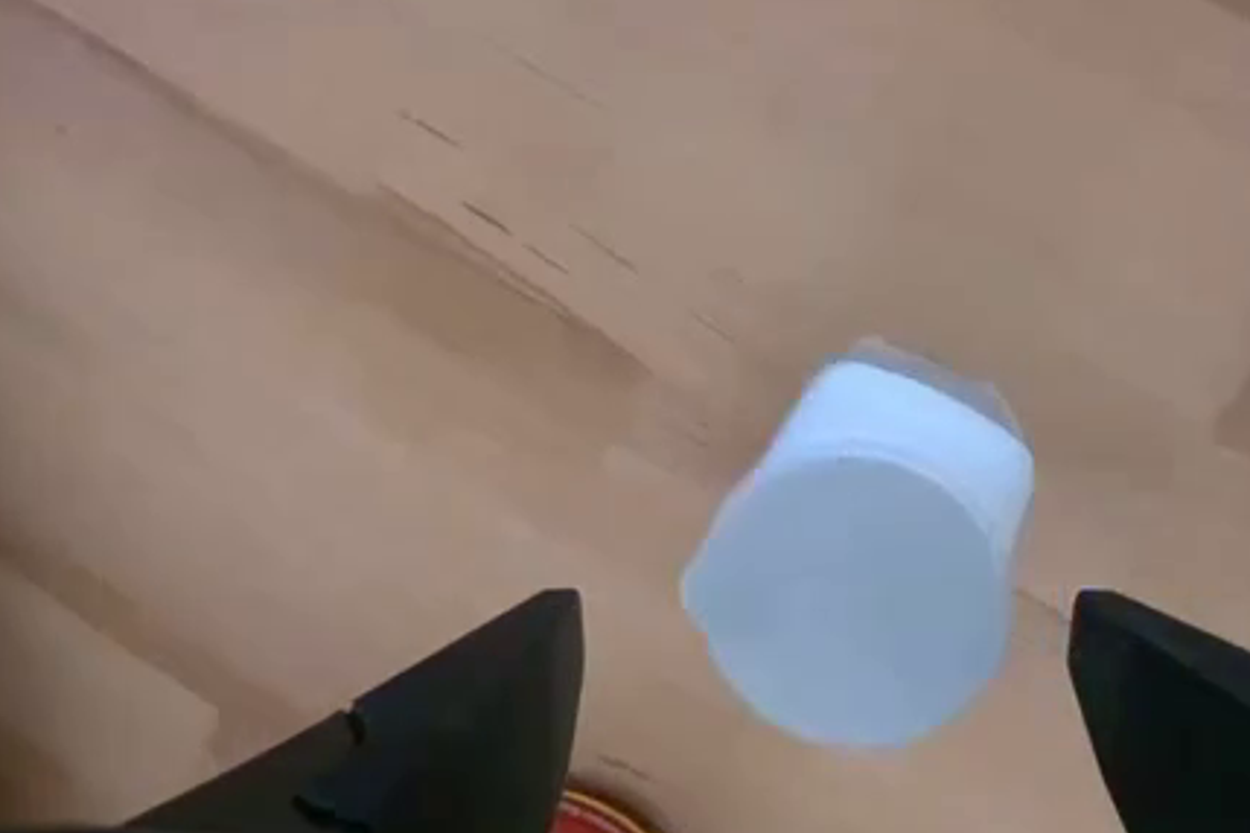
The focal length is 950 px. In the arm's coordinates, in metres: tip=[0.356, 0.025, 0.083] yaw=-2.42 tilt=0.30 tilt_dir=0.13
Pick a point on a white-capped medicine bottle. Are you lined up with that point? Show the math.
White-capped medicine bottle: at (861, 586)
Where the gripper would land: (849, 604)
Error right in the picture ≈ 0.001 m
Error up in the picture ≈ 0.002 m
Picture right, in the arm's axes = (cos(yaw), sin(yaw)) = (cos(-2.42), sin(-2.42)) = (-0.751, -0.661)
Picture up, in the arm's axes = (-sin(yaw), cos(yaw)) = (0.661, -0.751)
Move = error right · picture right + error up · picture up = 0.001 · (-0.751, -0.661) + 0.002 · (0.661, -0.751) = (0.001, -0.002) m
New position = tip + move = (0.356, 0.025) + (0.001, -0.002) = (0.357, 0.023) m
Length of the move = √(0.001² + (-0.002)²) = 0.002 m
Lined up (within 0.02 m)? 0.002 < 0.02, so yes
